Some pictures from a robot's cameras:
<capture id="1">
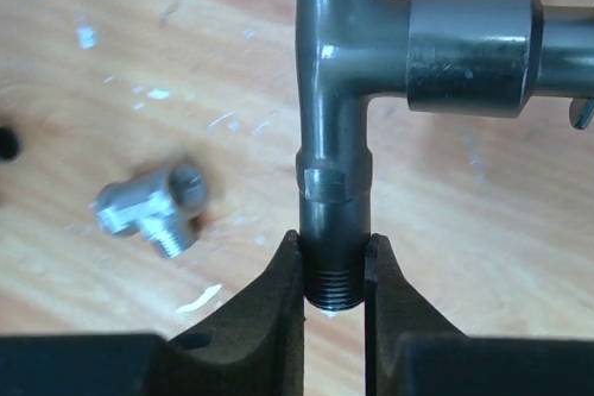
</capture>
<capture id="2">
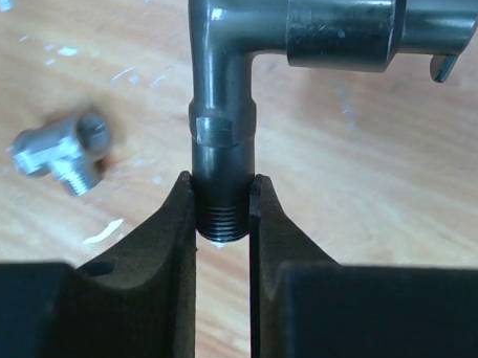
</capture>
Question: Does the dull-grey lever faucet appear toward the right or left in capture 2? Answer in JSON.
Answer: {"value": "right"}

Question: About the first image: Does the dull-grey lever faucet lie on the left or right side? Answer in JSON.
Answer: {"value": "right"}

